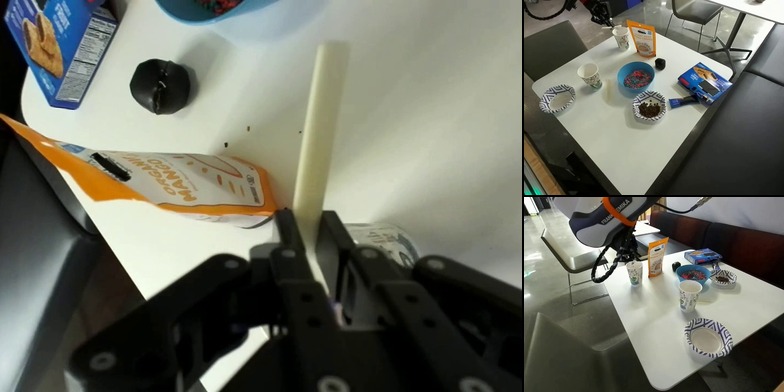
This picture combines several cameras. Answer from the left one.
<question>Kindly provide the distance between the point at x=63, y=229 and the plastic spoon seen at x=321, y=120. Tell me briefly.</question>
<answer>That's roughly 110 cm.</answer>
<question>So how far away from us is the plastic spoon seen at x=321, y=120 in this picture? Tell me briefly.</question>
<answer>The camera is 15 cm from the plastic spoon seen at x=321, y=120.</answer>
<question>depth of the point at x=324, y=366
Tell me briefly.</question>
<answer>7 cm or so.</answer>
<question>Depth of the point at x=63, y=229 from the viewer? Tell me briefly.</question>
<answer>It's 108 cm away.</answer>
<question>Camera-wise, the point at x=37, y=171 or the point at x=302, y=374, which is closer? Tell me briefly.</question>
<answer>The point at x=302, y=374 is nearer.</answer>
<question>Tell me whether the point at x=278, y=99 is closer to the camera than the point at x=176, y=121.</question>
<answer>Yes</answer>
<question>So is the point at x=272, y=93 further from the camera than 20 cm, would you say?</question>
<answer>Yes</answer>
